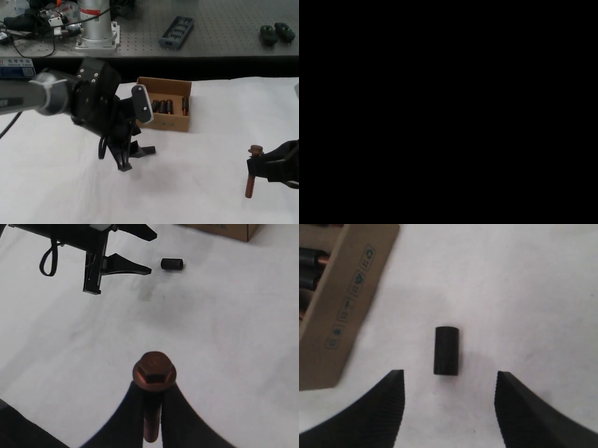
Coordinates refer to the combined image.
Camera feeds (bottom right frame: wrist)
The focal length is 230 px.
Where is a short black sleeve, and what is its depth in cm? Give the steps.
Pixel: (447, 351)
Endpoints: (445, 375), (447, 326)
Size in pixels = sqrt((447 - 445)^2 + (375 - 326)^2) = 49 px
Physical size ≈ 3.2 cm
Distance = focal length * physical size / size in pixels = 230 * 3.2 / 49 = 15.0 cm
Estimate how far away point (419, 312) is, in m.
0.172
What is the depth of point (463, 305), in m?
0.167
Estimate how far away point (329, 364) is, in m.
0.158
